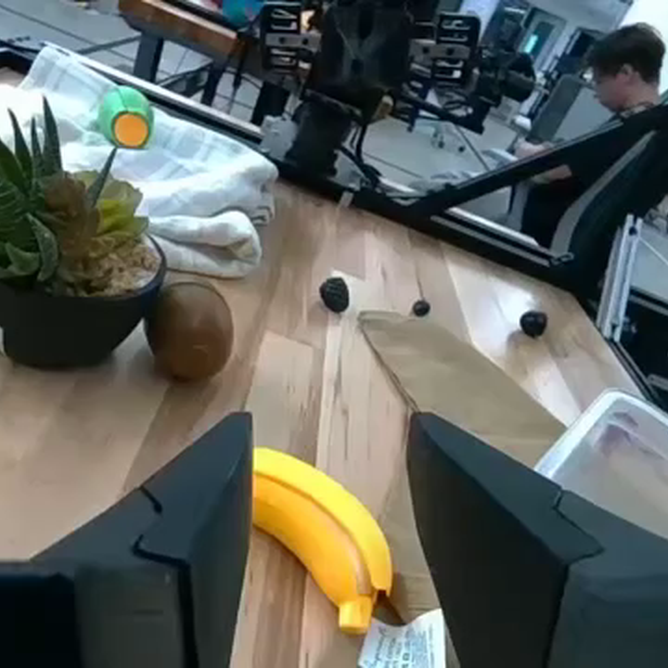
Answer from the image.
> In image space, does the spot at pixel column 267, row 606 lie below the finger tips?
yes
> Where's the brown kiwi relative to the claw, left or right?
left
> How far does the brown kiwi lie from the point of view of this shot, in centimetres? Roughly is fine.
about 32 cm
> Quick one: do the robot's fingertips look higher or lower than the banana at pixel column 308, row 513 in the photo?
higher
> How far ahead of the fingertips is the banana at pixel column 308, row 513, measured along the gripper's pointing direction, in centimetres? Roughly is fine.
about 12 cm
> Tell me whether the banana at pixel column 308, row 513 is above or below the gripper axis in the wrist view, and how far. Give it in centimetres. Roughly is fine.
down 10 cm
